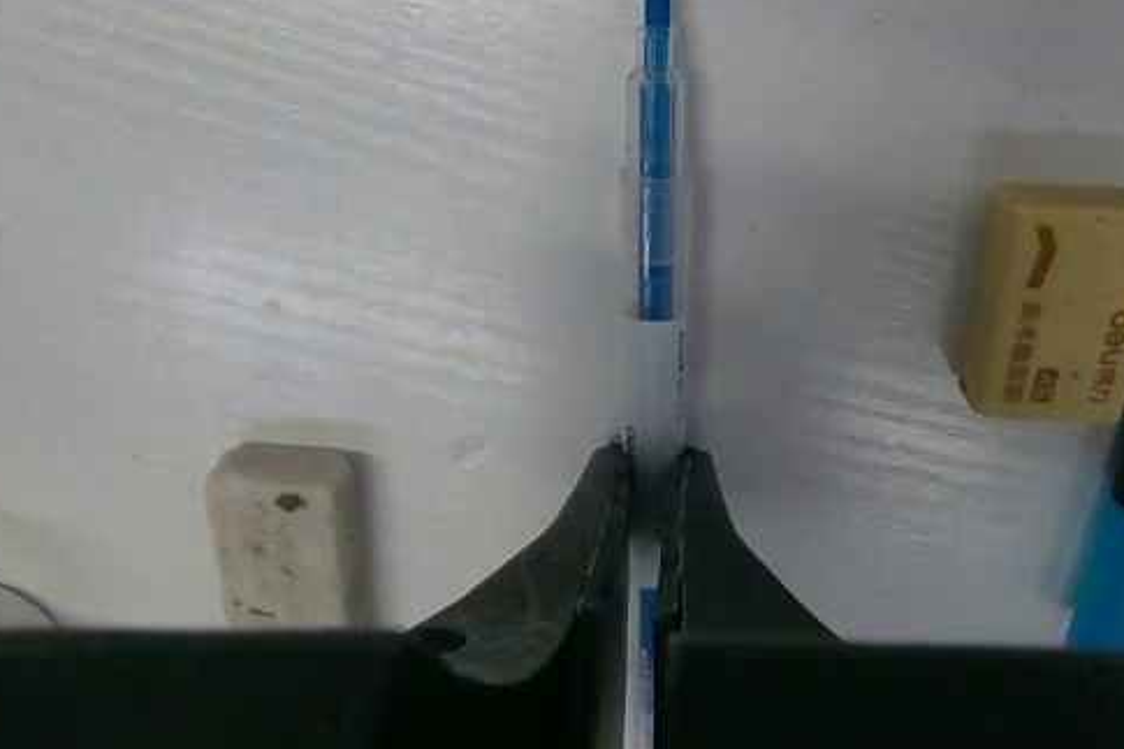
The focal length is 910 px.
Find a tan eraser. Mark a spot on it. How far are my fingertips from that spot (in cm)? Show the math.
Where the fingertips would meet: at (654, 472), depth ≈ 14.9 cm
Tan eraser: at (1069, 258), depth ≈ 12.3 cm
Forward = object depth − fingertip depth = 12.3 − 14.9 = -2.6 cm
Right of the fingertips ≈ 5.7 cm
Down from the fingertips ≈ -3.2 cm
Straight-line distance = √(forward² + right² + down²) = √((-2.6)² + 5.7² + (-3.2)²) = 7.0 cm
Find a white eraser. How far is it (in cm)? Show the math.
Location: (281, 502)
Opposite edges: (212, 535), (360, 535)
Span in the image = 360 − 212 = 148 px
Physical span ≈ 2.2 cm
Depth = focal length × physical span / span in the image = 910 × 2.2 / 148 = 13.5 cm
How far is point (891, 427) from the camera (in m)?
0.15
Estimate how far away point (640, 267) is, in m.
0.13
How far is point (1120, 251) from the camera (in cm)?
12.2
